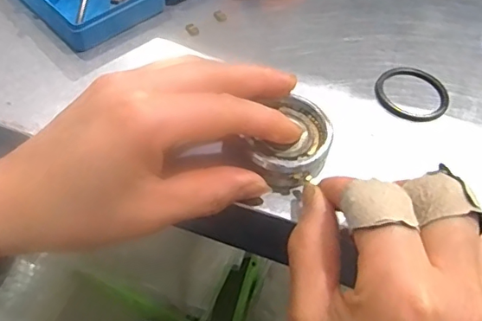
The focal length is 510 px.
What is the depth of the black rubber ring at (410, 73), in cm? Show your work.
Opposite edges: (374, 94), (448, 94)
True size ≈ 4.4 cm
Apparent size = 448 - 374 = 74 px
Depth = focal length * true size / apparent size = 510 * 4.4 / 74 = 30.3 cm
